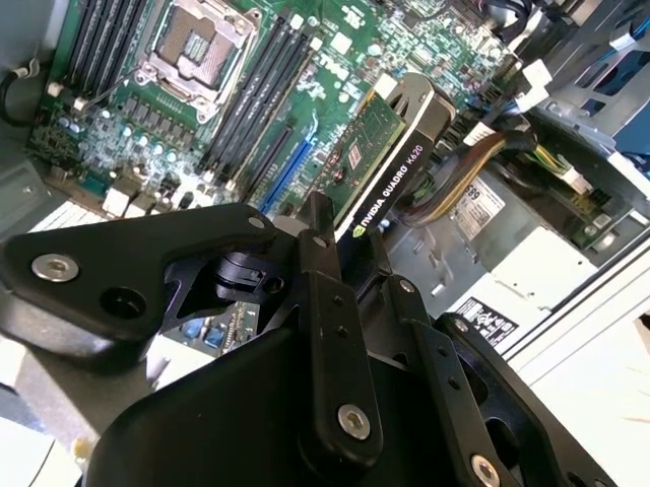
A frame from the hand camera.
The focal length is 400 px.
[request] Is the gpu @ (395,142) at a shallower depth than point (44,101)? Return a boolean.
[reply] true
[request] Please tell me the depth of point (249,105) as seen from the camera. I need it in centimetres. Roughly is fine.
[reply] Around 34 centimetres.
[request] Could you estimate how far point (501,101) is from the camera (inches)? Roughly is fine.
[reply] Close to 12 inches.
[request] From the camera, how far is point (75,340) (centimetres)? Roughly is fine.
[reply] It's 6 centimetres away.
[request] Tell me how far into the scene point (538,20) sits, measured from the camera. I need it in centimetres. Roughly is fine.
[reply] Looks like 32 centimetres.
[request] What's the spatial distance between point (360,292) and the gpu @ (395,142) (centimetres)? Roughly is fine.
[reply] Around 5 centimetres.
